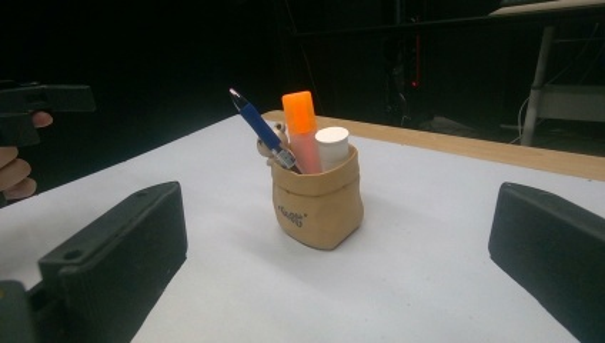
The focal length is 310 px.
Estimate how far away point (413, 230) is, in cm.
27.8
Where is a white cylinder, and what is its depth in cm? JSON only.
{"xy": [330, 137], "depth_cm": 24.1}
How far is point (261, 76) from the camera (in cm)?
134.6
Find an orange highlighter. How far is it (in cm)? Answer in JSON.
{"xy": [297, 102], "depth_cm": 27.0}
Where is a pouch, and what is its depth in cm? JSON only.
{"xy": [318, 205], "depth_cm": 24.8}
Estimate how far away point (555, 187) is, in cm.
29.9
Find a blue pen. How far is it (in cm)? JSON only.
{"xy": [248, 112], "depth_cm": 23.5}
